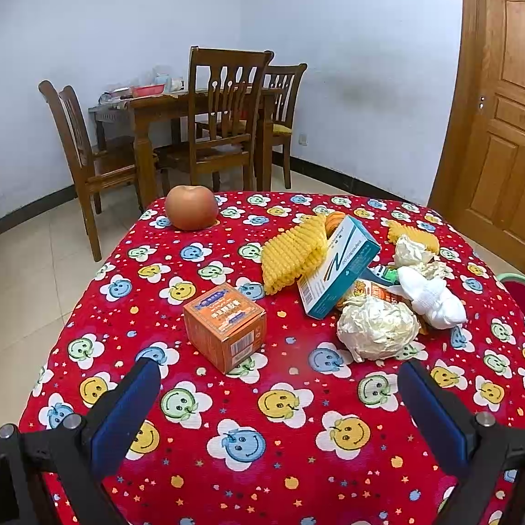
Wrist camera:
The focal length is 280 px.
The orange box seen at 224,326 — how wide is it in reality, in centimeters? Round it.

Approximately 6 centimeters.

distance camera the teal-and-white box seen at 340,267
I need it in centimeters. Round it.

Approximately 23 centimeters.

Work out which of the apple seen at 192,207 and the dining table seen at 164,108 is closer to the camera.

The apple.

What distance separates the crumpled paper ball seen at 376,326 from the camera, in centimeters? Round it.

Approximately 20 centimeters.

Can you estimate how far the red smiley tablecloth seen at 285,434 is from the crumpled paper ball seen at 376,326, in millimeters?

Approximately 102 millimeters.

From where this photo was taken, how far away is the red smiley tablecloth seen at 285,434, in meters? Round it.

Approximately 0.17 meters.

